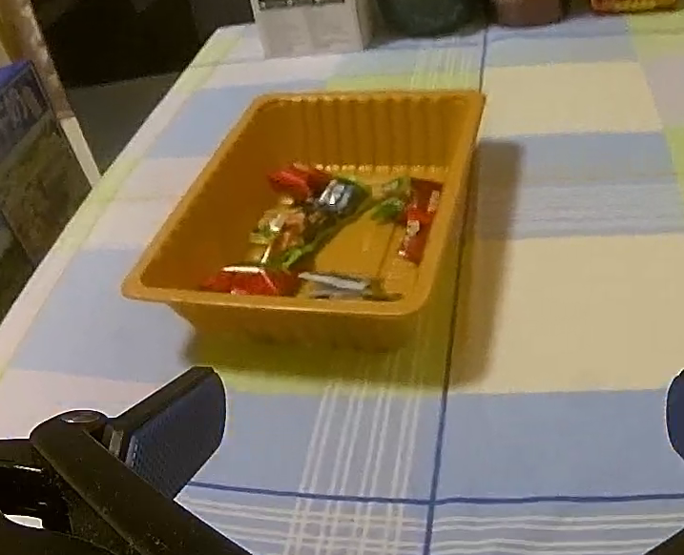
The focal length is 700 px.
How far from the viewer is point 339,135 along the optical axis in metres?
0.628

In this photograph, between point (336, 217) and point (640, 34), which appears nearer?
point (336, 217)

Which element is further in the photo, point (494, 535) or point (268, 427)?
point (268, 427)

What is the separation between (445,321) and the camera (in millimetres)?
471

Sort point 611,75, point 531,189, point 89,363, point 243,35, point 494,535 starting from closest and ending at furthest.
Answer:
point 494,535 → point 89,363 → point 531,189 → point 611,75 → point 243,35

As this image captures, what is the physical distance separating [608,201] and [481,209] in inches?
3.95

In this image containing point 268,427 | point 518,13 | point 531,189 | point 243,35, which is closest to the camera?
point 268,427

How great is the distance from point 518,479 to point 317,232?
26.2 cm

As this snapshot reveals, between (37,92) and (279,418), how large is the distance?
0.901 metres

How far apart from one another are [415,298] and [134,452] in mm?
317

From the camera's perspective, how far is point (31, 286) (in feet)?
1.989

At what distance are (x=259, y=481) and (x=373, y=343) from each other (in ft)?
0.382

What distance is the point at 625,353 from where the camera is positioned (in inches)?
16.20

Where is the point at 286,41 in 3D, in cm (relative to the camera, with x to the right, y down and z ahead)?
(-7.2, -28.6, 84.0)

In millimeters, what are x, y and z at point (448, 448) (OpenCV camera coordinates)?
(59, 98, 396)

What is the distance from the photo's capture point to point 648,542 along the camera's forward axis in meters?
0.317

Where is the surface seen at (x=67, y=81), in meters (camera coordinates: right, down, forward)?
(-0.504, -0.337, 1.187)

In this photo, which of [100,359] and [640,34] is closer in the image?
[100,359]

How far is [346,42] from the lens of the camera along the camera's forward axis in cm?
82.2

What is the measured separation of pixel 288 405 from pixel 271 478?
55mm

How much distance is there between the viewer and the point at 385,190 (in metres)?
0.574

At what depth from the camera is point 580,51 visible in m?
0.720

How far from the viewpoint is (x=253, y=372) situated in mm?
475
